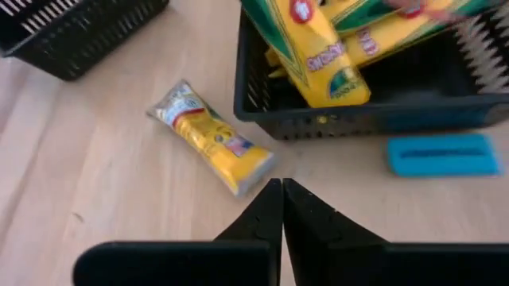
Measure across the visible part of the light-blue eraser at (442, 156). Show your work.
Physical span ≈ 2.4 cm
Edge pixels: (441, 135), (443, 176)
Span in the image = √((443 - 441)² + (176 - 135)²) = 41 px
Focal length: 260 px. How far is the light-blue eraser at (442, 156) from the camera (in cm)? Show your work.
Distance = focal length · physical span / span in the image = 260 · 2.4 / 41 = 15.2 cm
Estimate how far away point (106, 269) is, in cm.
3.7
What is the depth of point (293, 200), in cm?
8.4
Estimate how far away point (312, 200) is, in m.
0.082
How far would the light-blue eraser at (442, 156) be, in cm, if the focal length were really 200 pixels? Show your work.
Distance = focal length · physical span / span in the image = 200 · 2.4 / 41 = 11.7 cm
